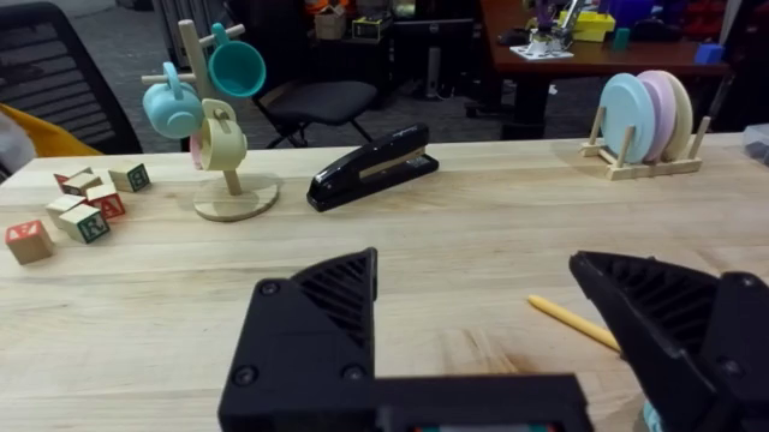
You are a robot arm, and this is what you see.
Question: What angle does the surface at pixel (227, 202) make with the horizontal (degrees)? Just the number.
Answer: 1

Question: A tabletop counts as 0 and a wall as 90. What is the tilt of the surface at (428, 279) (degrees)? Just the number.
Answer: 0

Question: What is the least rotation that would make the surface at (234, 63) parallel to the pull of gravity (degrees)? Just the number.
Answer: 1

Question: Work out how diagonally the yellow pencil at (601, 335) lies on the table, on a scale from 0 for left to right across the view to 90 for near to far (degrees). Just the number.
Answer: 44

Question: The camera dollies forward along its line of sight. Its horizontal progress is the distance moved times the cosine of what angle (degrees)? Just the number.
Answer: 35

